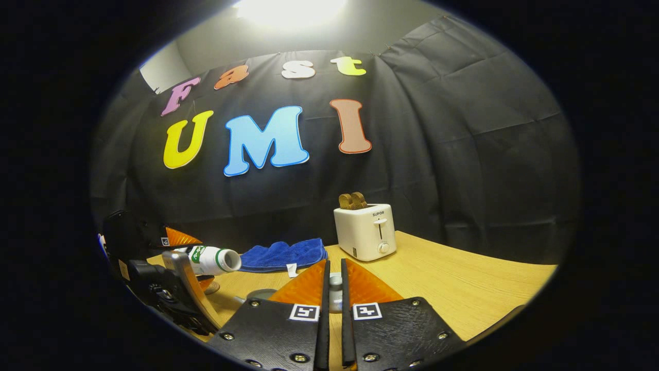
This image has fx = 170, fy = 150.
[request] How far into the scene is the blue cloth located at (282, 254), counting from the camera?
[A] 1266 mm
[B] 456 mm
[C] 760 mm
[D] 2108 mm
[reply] [B] 456 mm
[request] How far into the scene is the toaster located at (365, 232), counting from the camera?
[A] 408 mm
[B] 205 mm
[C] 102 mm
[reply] [A] 408 mm
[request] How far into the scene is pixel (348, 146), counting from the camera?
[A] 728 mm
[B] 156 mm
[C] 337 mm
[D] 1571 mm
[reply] [A] 728 mm
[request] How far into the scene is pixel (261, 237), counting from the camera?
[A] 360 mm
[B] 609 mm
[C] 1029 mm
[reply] [B] 609 mm
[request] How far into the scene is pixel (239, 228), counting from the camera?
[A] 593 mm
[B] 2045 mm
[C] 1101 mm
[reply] [A] 593 mm
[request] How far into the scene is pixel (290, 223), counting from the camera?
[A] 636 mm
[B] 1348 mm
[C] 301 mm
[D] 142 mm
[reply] [A] 636 mm
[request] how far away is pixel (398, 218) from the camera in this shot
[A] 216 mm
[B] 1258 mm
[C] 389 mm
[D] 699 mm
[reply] [D] 699 mm
